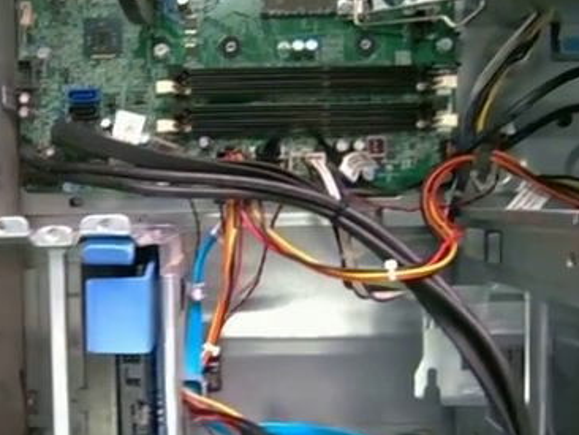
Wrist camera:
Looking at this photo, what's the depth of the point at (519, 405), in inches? 9.8 inches
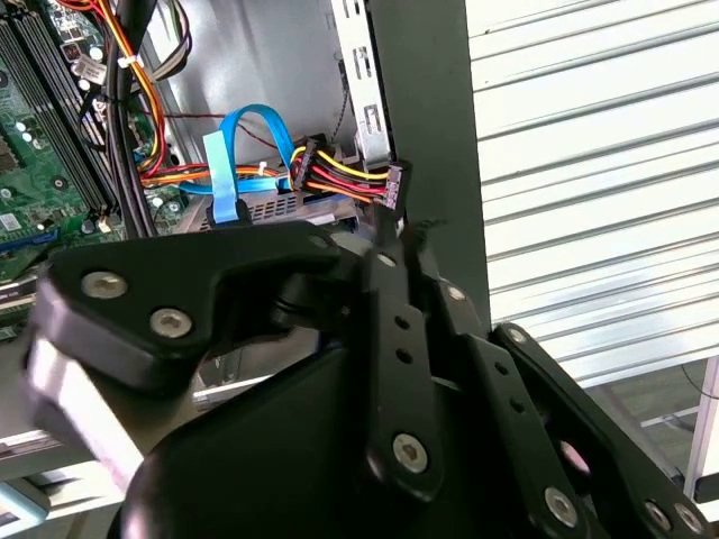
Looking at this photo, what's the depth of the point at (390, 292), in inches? 4.4 inches
